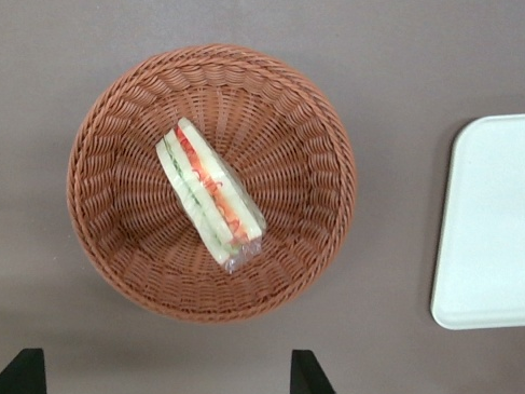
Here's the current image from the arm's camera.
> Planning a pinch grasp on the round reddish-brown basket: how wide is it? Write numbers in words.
Twenty-nine centimetres
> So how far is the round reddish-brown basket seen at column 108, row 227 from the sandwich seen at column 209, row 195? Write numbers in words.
Fourteen centimetres
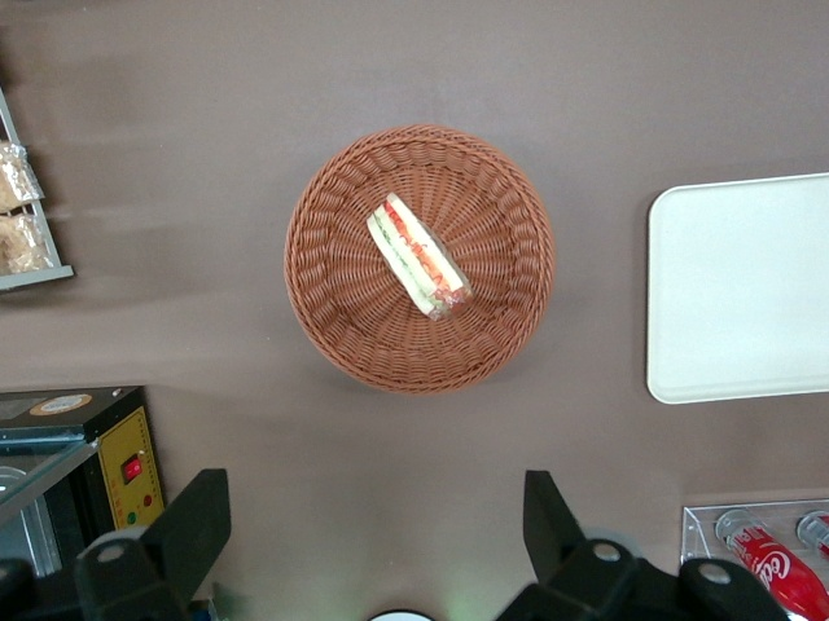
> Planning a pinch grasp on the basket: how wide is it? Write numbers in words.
Twenty-nine centimetres
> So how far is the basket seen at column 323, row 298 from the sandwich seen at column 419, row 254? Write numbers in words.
Fourteen centimetres
